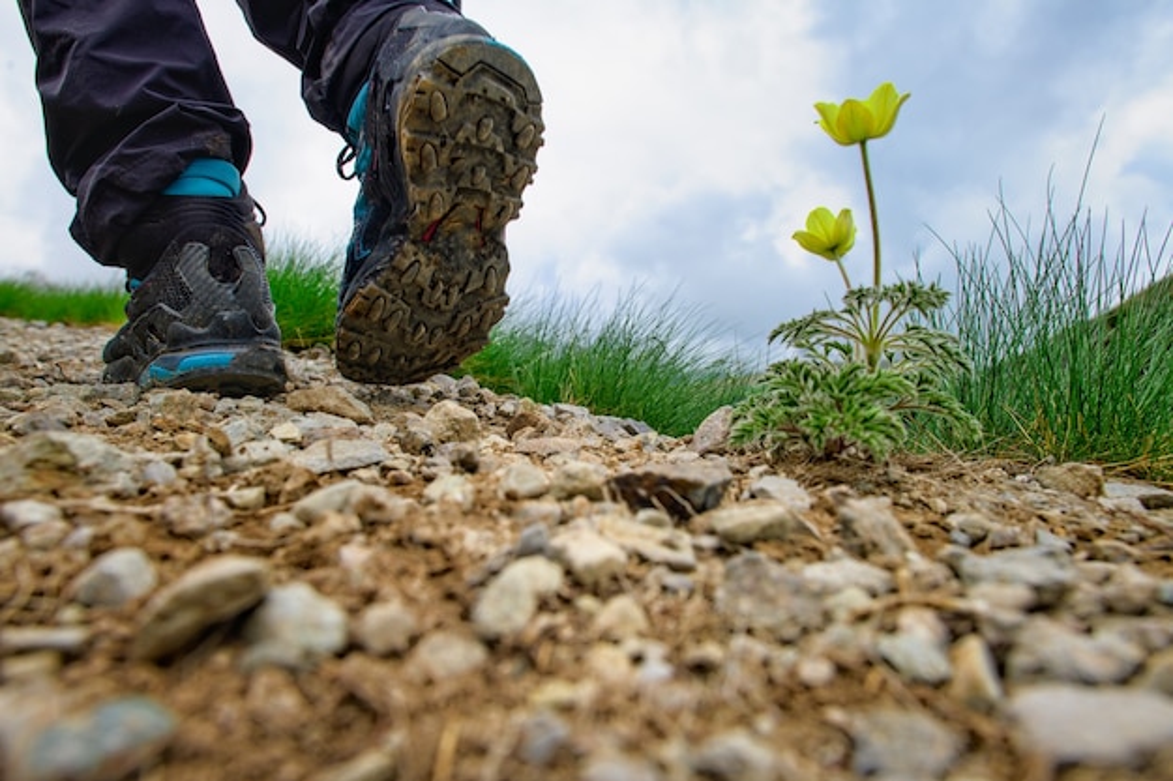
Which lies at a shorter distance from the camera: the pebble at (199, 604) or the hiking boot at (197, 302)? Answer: the pebble
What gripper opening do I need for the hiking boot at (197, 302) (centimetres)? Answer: 10 centimetres
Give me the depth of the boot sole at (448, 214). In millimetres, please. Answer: 597 millimetres
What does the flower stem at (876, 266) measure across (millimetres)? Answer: 4 millimetres
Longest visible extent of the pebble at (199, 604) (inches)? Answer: 2 inches
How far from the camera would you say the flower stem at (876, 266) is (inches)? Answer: 22 inches
